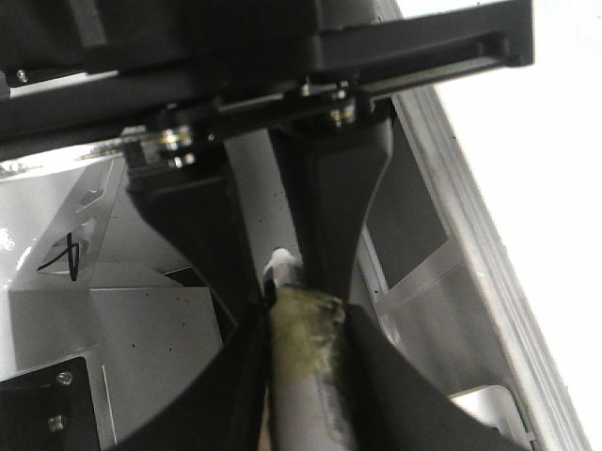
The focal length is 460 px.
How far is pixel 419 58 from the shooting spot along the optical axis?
0.374ft

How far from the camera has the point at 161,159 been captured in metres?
0.104

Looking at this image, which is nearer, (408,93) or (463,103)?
(463,103)

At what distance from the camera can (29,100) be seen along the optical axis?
0.307 ft

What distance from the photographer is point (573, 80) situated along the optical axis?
21.8 cm

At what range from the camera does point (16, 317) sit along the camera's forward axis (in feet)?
1.306

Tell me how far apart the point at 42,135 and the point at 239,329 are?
0.186 ft

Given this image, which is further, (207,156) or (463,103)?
(463,103)

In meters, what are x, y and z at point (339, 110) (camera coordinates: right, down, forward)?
(0.008, -0.025, 0.110)

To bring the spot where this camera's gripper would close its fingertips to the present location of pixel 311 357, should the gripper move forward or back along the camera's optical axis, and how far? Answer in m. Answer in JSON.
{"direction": "back", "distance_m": 0.029}

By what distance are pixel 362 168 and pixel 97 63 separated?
64 millimetres

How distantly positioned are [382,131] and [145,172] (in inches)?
2.23

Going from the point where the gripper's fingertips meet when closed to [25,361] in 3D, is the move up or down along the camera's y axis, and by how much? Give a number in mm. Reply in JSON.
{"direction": "down", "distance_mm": 90}

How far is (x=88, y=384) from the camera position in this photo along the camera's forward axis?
0.960ft

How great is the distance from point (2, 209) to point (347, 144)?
37.9 cm

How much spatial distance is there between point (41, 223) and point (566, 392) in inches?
15.60

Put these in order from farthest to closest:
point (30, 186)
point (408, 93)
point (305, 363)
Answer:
1. point (30, 186)
2. point (408, 93)
3. point (305, 363)

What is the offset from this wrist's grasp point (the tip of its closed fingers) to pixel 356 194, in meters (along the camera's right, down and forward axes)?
(0.013, -0.037, 0.004)

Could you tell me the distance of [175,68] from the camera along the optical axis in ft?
0.322

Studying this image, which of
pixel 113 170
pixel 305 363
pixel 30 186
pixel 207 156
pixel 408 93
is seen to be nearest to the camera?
pixel 305 363

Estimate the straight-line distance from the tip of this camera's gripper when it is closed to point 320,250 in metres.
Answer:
0.023

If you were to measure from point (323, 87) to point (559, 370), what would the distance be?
18.3 cm

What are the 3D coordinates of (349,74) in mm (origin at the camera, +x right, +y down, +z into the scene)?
(11, -33, 109)

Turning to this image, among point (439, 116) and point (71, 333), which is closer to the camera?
point (439, 116)

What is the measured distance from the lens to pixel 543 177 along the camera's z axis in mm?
222

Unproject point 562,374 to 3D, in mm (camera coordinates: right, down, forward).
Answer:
(117, 72, 211)

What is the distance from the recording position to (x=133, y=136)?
10.1 centimetres
